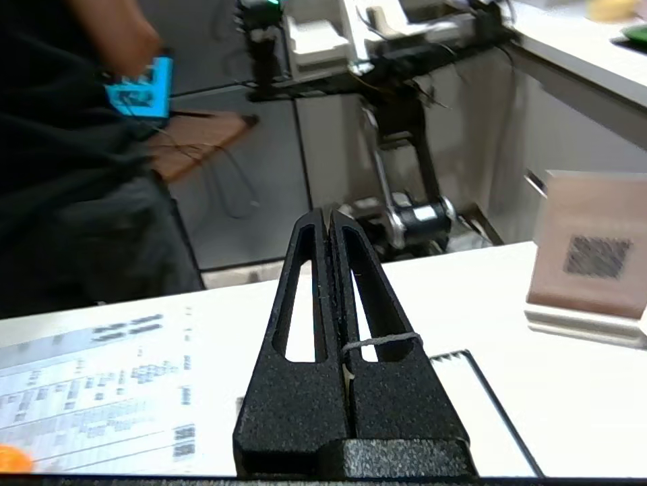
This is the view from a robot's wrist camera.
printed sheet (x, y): (73, 391)
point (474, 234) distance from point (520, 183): 0.217 m
